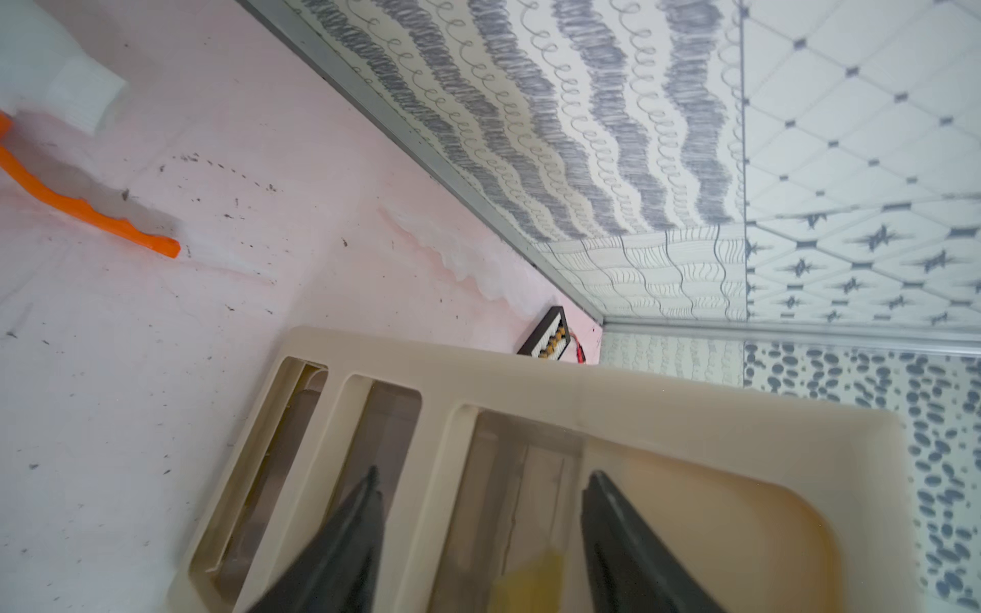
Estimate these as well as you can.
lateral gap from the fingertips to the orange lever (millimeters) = 191 to the left
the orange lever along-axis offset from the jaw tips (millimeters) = 99
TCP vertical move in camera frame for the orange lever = up
